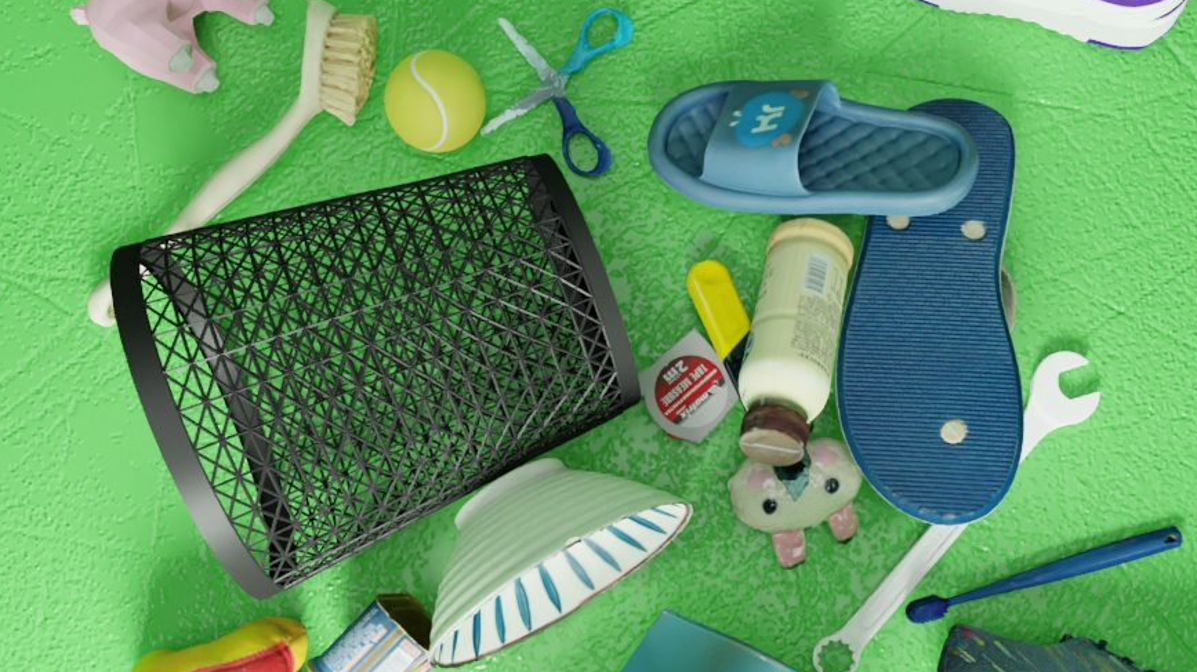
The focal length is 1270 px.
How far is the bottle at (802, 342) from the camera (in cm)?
78.8
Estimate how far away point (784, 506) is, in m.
0.80
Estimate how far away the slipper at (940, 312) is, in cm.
82.6
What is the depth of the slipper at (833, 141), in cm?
81.4
